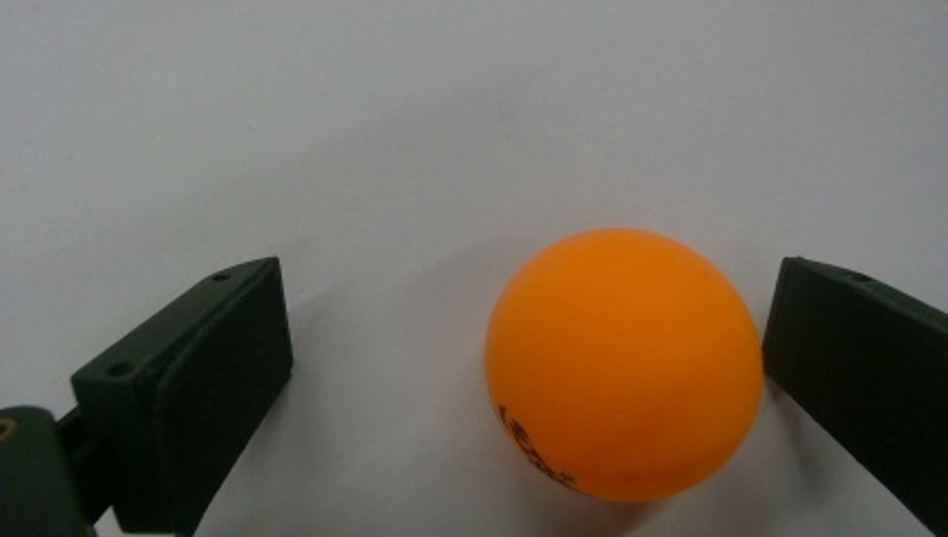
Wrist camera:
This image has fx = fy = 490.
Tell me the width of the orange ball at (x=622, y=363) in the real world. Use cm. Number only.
3.8
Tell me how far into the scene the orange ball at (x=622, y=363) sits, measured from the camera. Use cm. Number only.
6.0
